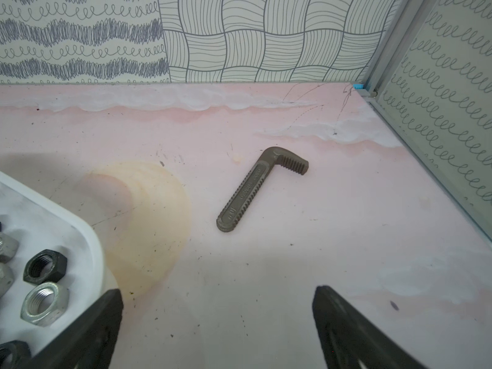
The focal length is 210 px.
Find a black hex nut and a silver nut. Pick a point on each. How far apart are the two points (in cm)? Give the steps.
Black hex nut: at (45, 268), depth ≈ 16.9 cm
Silver nut: at (45, 303), depth ≈ 15.4 cm
Gap in the image plane ≈ 2.2 cm
Depth gap = 16.9 − 15.4 = 1.5 cm
Distance = √(gap in the image plane² + depth gap²) = √(2.2² + 1.5²) = 2.7 cm
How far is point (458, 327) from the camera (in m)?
0.147
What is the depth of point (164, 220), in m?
0.196
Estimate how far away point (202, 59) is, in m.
0.395
